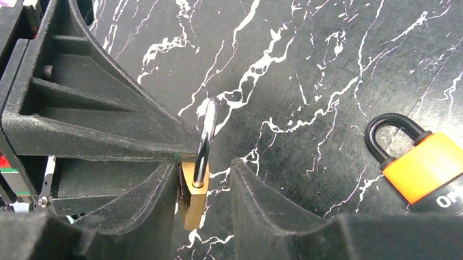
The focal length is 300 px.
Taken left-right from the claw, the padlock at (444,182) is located 0.14m to the right.
